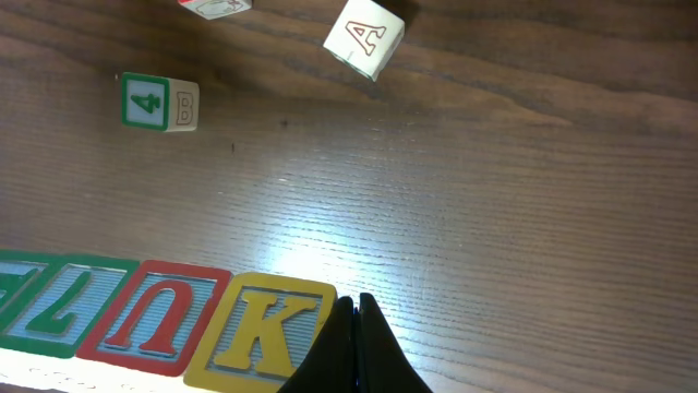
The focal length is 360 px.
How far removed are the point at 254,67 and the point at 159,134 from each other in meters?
0.079

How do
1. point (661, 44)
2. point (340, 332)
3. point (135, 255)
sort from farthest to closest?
point (135, 255), point (661, 44), point (340, 332)

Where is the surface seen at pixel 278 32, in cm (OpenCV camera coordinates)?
(-3.9, -9.5, 20.6)

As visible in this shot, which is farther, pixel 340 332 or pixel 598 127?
pixel 598 127

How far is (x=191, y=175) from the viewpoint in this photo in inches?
9.17

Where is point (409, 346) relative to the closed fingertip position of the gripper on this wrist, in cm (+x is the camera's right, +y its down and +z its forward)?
(4.3, 6.6, 14.0)

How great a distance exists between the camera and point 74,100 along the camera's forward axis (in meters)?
0.234

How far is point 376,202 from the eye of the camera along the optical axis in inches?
8.59

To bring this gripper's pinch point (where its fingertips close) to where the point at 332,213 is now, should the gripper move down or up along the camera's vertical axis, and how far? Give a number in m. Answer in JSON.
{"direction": "up", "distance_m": 0.023}

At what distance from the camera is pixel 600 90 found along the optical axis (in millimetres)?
188

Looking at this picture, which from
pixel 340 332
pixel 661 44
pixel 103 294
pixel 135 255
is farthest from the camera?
pixel 135 255

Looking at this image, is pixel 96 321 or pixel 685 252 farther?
pixel 685 252

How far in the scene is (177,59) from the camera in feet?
0.717

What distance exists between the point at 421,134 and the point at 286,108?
0.082 m

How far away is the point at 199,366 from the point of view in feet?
0.260

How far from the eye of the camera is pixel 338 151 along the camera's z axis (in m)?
0.215

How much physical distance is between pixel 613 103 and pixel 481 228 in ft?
0.317

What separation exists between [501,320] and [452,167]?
10.2cm

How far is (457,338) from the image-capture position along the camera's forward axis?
22.9 centimetres

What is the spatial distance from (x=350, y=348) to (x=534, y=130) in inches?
7.01

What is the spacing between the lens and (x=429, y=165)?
8.24 inches

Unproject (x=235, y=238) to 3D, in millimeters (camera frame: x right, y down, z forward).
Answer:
(-74, 29, 237)

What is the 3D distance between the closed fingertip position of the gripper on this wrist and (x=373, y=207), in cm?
12.9

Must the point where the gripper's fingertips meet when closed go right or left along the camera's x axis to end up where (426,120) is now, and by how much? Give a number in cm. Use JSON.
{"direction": "right", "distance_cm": 4.7}

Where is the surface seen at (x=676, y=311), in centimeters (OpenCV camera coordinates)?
(19.3, 6.8, 20.5)

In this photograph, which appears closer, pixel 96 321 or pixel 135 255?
pixel 96 321

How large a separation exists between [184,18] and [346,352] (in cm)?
22.3
